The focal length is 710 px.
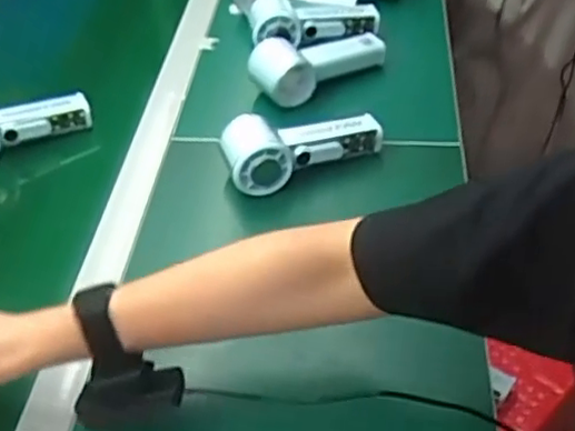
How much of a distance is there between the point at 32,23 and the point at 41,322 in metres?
1.046

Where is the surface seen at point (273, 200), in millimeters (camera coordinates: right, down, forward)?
(-14, -14, 682)

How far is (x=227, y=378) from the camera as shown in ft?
1.753

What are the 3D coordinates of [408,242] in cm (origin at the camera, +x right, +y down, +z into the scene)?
(6.9, 1.6, 40.3)

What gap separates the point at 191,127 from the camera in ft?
2.425

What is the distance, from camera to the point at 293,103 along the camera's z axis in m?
0.793

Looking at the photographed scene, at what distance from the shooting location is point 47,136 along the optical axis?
778 millimetres

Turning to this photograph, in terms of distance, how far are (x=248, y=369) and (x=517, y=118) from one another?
3.292ft

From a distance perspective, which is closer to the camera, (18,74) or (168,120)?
(168,120)

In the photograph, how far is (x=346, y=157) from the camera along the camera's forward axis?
0.696 metres

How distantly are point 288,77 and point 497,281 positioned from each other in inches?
18.86

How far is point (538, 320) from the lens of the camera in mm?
344

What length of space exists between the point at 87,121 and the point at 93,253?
1.110ft

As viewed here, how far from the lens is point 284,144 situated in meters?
0.670

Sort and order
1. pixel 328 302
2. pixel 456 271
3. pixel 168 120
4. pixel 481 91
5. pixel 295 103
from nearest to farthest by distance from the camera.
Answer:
pixel 456 271, pixel 328 302, pixel 295 103, pixel 168 120, pixel 481 91

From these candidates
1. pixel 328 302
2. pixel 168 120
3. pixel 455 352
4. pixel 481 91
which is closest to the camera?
pixel 328 302

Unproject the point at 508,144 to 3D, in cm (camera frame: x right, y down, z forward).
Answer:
(43.0, -13.7, 139.4)

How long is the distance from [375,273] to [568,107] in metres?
1.017

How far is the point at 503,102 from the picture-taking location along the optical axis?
1320 mm

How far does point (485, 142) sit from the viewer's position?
4.524 ft

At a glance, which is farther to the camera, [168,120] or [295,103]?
[168,120]

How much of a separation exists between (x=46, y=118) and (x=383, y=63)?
1.274 feet

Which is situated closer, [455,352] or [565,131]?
[455,352]
